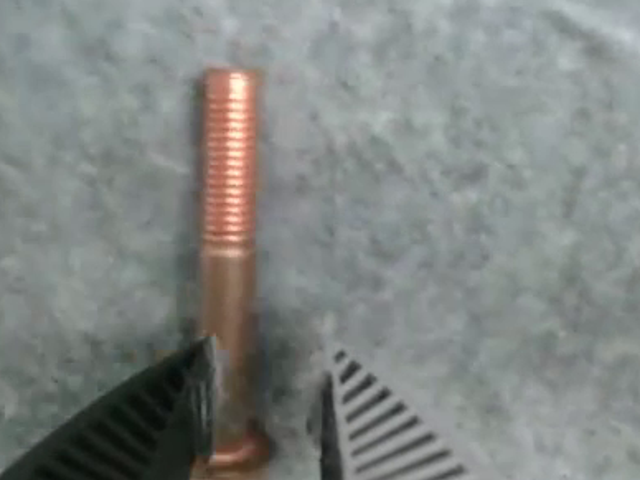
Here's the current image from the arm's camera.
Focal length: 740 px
the copper-orange threaded metal bolt at (230, 263) distance to camera: 12.4cm
the spot at (419, 418) distance to camera: 10.7cm
the spot at (299, 14) distance to camera: 11.6cm
the spot at (449, 378) distance to camera: 13.2cm
the spot at (480, 167) distance to camera: 12.1cm
